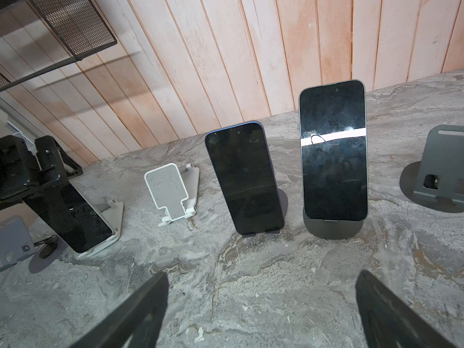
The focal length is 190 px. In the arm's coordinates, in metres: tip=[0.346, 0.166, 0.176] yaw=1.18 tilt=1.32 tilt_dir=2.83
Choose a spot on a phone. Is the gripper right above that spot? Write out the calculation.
Phone: at (72, 219)
Going straight down, the gripper lands at: (309, 344)
Error right in the image ≈ -0.374 m
Error up in the image ≈ 0.169 m
Image right, in the arm's axes = (cos(yaw), sin(yaw)) = (cos(1.18), sin(1.18)) = (0.381, 0.925)
Image up, in the arm's axes = (-sin(yaw), cos(yaw)) = (-0.925, 0.381)
Move = error right · image right + error up · image up = -0.374 · (0.381, 0.925) + 0.169 · (-0.925, 0.381) = (-0.299, -0.282) m
New position = tip + move = (0.346, 0.166) + (-0.299, -0.282) = (0.047, -0.116) m
Length of the move = √((-0.299)² + (-0.282)²) = 0.411 m
Lined up (within 0.02 m)? 0.411 ≥ 0.02, so no
